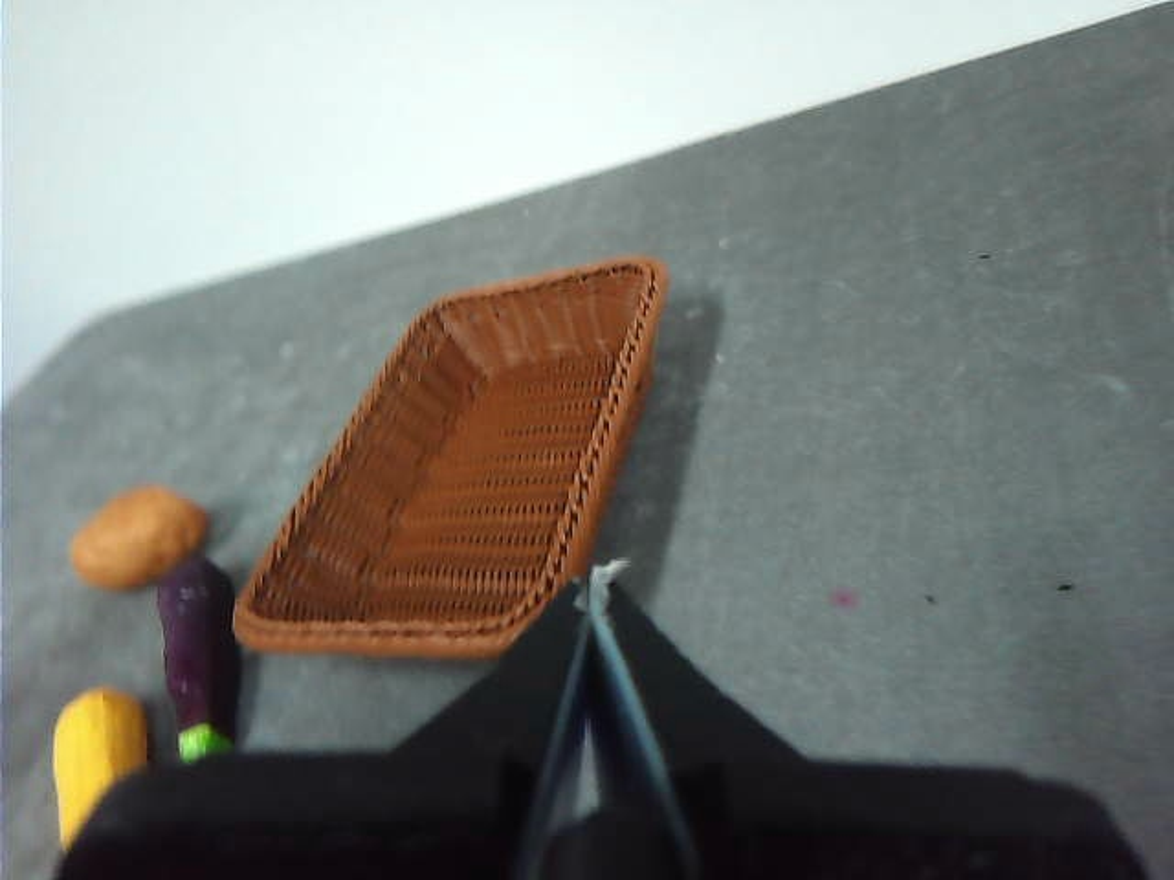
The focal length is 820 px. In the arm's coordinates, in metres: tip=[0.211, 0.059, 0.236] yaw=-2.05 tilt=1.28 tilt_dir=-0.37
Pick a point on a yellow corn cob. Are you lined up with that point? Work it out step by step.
Yellow corn cob: at (96, 752)
Going straight down, the gripper lands: below the image
Error right in the image ≈ -0.352 m
Error up in the image ≈ 0.147 m
Image right, in the arm's axes = (cos(yaw), sin(yaw)) = (cos(-2.05), sin(-2.05)) = (-0.461, -0.887)
Image up, in the arm's axes = (-sin(yaw), cos(yaw)) = (0.887, -0.461)
Move = error right × image right + error up × image up = -0.352 × (-0.461, -0.887) + 0.147 × (0.887, -0.461) = (0.293, 0.244) m
Goal = tip + move = (0.211, 0.059) + (0.293, 0.244) = (0.504, 0.303) m
Distance to move = √(0.293² + 0.244²) = 0.381 m
Lined up (within 0.02 m)? 0.381 ≥ 0.02, so no
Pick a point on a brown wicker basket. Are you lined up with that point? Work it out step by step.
Brown wicker basket: at (468, 470)
Going straight down, the gripper lands: below the image
Error right in the image ≈ -0.164 m
Error up in the image ≈ 0.315 m
Image right, in the arm's axes = (cos(yaw), sin(yaw)) = (cos(-2.05), sin(-2.05)) = (-0.461, -0.887)
Image up, in the arm's axes = (-sin(yaw), cos(yaw)) = (0.887, -0.461)
Move = error right × image right + error up × image up = -0.164 × (-0.461, -0.887) + 0.315 × (0.887, -0.461) = (0.355, 0.000) m
Goal = tip + move = (0.211, 0.059) + (0.355, 0.000) = (0.566, 0.059) m
Distance to move = √(0.355² + 0.000²) = 0.355 m
Lined up (within 0.02 m)? 0.355 ≥ 0.02, so no
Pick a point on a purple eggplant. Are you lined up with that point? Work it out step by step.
Purple eggplant: at (199, 646)
Going straight down, the gripper lands: below the image
Error right in the image ≈ -0.312 m
Error up in the image ≈ 0.205 m
Image right, in the arm's axes = (cos(yaw), sin(yaw)) = (cos(-2.05), sin(-2.05)) = (-0.461, -0.887)
Image up, in the arm's axes = (-sin(yaw), cos(yaw)) = (0.887, -0.461)
Move = error right × image right + error up × image up = -0.312 × (-0.461, -0.887) + 0.205 × (0.887, -0.461) = (0.326, 0.182) m
Goal = tip + move = (0.211, 0.059) + (0.326, 0.182) = (0.537, 0.241) m
Distance to move = √(0.326² + 0.182²) = 0.373 m
Lined up (within 0.02 m)? 0.373 ≥ 0.02, so no
